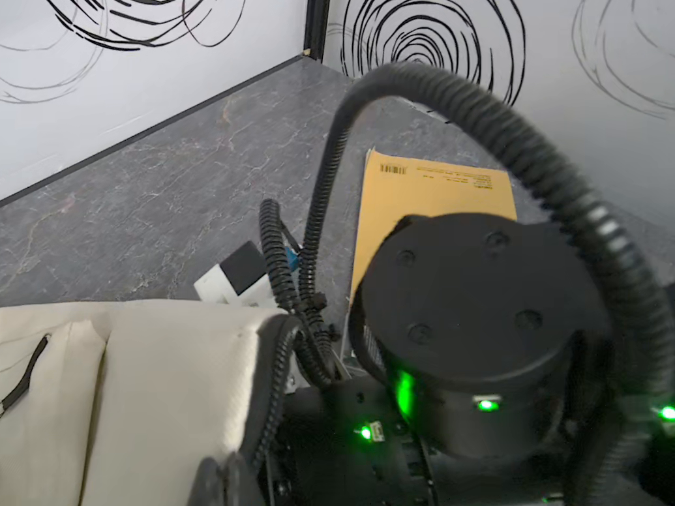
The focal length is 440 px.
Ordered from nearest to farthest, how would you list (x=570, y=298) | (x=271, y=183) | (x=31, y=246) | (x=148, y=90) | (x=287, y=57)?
(x=570, y=298) < (x=31, y=246) < (x=271, y=183) < (x=148, y=90) < (x=287, y=57)

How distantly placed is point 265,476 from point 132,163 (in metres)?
0.503

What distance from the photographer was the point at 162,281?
44.8 centimetres

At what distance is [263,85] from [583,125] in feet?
1.472

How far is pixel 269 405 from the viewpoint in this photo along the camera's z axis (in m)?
0.108

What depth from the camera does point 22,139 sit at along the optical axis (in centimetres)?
49.8

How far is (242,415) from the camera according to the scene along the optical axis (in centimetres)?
10.0

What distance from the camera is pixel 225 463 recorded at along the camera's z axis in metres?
0.089

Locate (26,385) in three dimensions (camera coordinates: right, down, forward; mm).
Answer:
(-255, 105, 317)

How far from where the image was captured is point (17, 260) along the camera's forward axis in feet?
1.411

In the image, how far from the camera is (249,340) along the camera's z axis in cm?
10.9

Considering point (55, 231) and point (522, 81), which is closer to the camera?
point (55, 231)

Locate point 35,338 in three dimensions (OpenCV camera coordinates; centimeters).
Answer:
(-26.8, 7.4, 34.3)

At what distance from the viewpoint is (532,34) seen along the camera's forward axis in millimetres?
639

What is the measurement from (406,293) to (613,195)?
633 mm

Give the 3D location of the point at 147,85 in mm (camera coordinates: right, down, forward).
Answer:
(-288, -240, 609)

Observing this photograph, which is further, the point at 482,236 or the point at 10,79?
the point at 10,79

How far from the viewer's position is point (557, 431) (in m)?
0.153

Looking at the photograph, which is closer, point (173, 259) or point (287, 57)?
point (173, 259)

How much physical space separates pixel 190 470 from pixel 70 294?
400mm

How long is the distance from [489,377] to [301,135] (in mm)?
558

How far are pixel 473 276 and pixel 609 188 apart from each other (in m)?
0.621

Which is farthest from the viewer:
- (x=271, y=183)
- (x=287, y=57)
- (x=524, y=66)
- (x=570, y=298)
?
(x=287, y=57)
